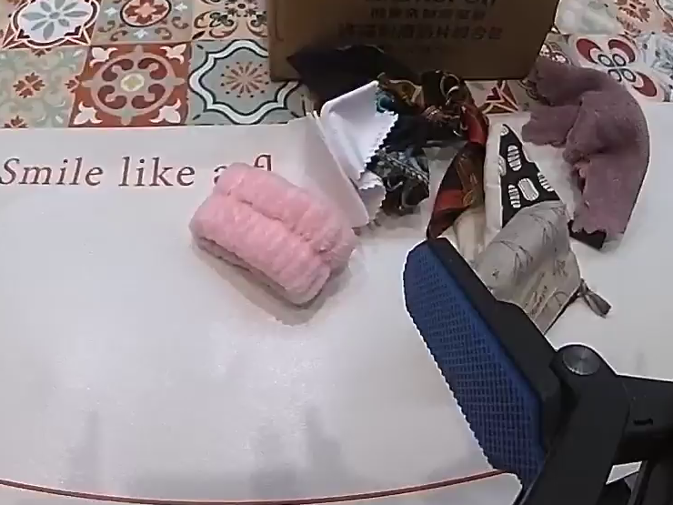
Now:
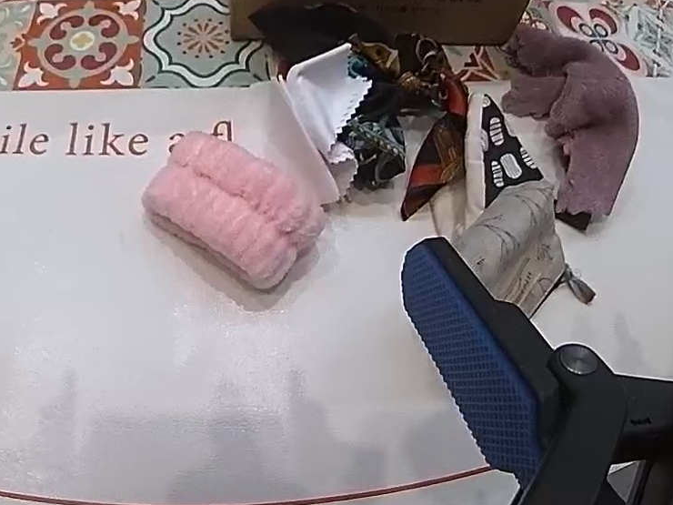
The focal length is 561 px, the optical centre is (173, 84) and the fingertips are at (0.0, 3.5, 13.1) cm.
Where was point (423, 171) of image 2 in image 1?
[446, 196]
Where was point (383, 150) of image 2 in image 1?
[408, 177]
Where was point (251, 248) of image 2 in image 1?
[288, 266]
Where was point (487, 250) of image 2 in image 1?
[501, 264]
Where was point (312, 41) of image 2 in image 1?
[344, 80]
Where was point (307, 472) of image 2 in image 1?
[334, 472]
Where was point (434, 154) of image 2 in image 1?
[456, 180]
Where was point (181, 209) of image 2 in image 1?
[225, 233]
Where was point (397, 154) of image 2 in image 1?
[422, 180]
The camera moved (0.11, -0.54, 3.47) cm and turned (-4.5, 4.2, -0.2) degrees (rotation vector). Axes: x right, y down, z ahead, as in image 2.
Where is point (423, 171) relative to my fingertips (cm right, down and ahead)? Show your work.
In image 1: (446, 196)
Lens distortion: too large to triangulate
Depth ~ 31.4 cm
Right of the camera ~ 15.2 cm
Down from the camera ~ 5.3 cm
Offset = (right, down, depth) - fingertips = (15.2, 5.3, 31.4) - (0.0, 3.5, 13.1) = (15.2, 1.8, 18.3) cm
Between the fingers? no
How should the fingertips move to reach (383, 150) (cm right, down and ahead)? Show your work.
In image 1: (408, 177)
Lens distortion: too large to triangulate
Depth ~ 30.5 cm
Right of the camera ~ 12.0 cm
Down from the camera ~ 3.8 cm
Offset = (right, down, depth) - fingertips = (12.0, 3.8, 30.5) - (0.0, 3.5, 13.1) = (12.0, 0.3, 17.4) cm
Between the fingers? no
